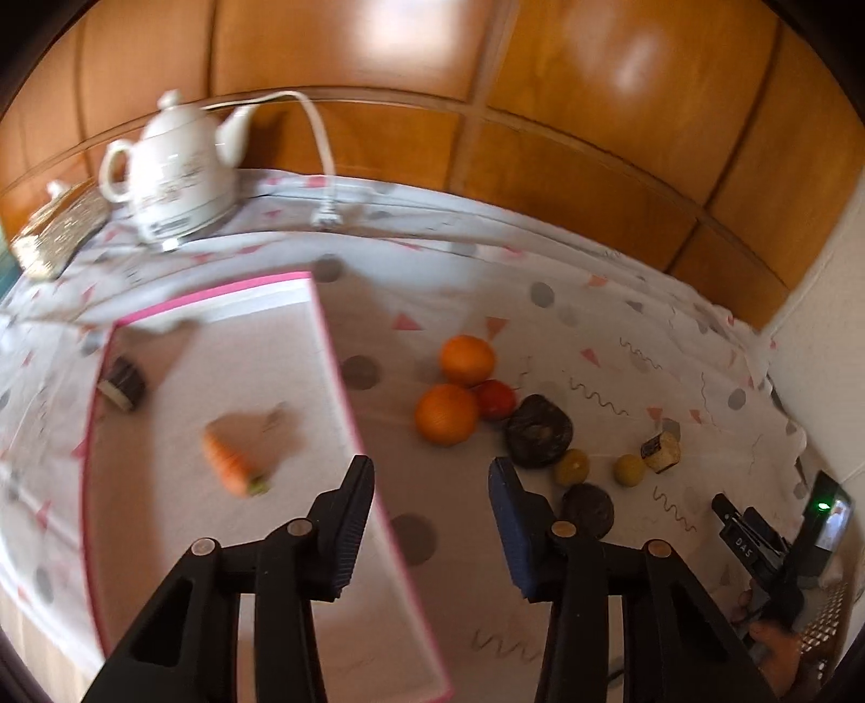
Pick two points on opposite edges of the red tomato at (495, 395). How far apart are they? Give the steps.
Physical size ≈ 2.9 cm
Edge pixels: (490, 379), (502, 419)
Size in the image = √((502 - 490)² + (419 - 379)²) = 42 px
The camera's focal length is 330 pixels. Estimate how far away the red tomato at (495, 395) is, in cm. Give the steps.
Depth = focal length × physical size / size in the image = 330 × 2.9 / 42 = 22.8 cm
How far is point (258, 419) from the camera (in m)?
0.195
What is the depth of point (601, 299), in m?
0.347
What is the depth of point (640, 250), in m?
0.422
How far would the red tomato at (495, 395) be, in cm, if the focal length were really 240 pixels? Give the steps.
Depth = focal length × physical size / size in the image = 240 × 2.9 / 42 = 16.6 cm
